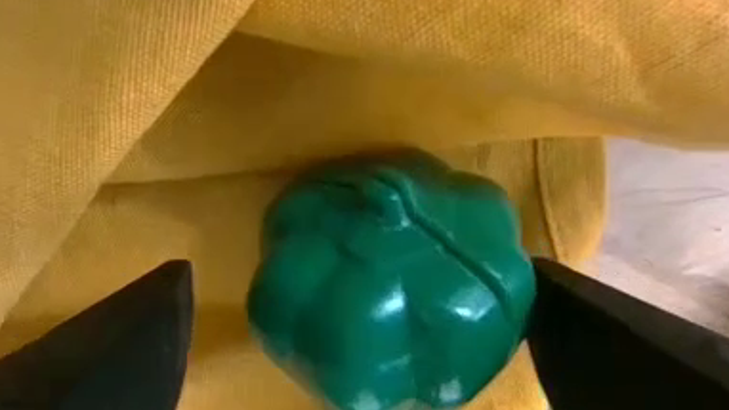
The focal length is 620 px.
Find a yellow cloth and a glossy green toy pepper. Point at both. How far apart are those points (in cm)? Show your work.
Yellow cloth: at (41, 33), depth ≈ 7.7 cm
Glossy green toy pepper: at (394, 285), depth ≈ 8.9 cm
Offset across the image ≈ 5.6 cm
Depth offset = 8.9 − 7.7 = 1.2 cm
Distance = √(offset across the image² + depth offset²) = √(5.6² + 1.2²) = 5.7 cm
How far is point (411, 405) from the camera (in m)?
0.091
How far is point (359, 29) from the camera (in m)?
0.079
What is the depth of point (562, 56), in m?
0.075
